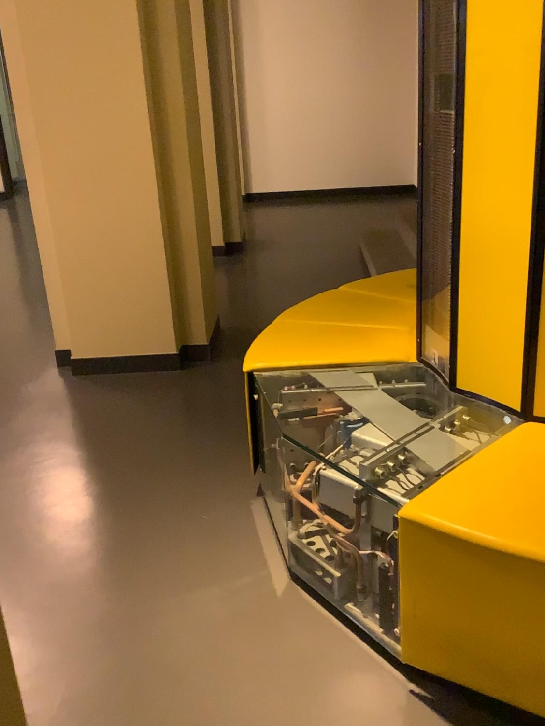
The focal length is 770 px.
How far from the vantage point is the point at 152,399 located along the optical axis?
3.66 meters

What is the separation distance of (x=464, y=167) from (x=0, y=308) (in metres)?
3.64

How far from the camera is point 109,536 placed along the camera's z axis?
2576 millimetres

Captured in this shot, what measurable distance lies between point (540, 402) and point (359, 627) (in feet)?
2.57

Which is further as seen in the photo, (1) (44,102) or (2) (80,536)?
(1) (44,102)

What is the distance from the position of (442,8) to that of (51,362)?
280cm

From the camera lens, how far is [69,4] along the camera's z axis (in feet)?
11.2

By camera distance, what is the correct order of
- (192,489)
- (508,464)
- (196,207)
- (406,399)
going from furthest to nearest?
(196,207), (192,489), (406,399), (508,464)

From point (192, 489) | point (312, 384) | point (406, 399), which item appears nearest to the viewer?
point (406, 399)

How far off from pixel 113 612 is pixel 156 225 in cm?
206

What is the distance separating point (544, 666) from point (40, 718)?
1.16 metres

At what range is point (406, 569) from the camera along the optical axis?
5.76ft

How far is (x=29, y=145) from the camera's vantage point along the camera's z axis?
377cm

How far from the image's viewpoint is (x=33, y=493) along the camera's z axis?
2873 millimetres

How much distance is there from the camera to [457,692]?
5.95 ft

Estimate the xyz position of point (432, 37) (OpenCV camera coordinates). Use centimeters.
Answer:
(45, -93, 217)

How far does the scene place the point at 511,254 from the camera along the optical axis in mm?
1993

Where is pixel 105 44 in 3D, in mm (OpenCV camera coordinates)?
(-748, -1431, 3466)

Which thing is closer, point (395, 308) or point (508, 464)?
point (508, 464)

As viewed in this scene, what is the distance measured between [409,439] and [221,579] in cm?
73

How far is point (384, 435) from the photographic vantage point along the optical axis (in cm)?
213

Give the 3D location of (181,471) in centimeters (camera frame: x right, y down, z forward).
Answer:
(-35, 42, 298)
